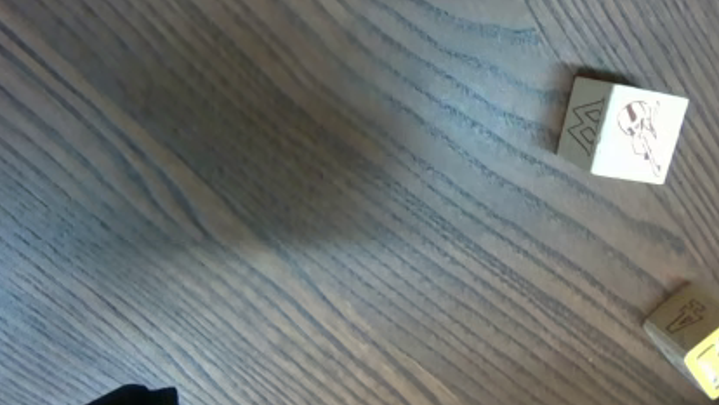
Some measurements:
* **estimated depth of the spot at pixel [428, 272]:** 22 cm
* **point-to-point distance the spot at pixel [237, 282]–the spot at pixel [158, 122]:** 6 cm
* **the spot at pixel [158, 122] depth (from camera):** 20 cm
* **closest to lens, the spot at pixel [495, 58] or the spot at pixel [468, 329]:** The spot at pixel [495, 58]
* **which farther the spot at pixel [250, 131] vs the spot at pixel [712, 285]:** The spot at pixel [712, 285]
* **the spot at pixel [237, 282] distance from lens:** 21 cm
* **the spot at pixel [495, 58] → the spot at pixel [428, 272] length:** 8 cm
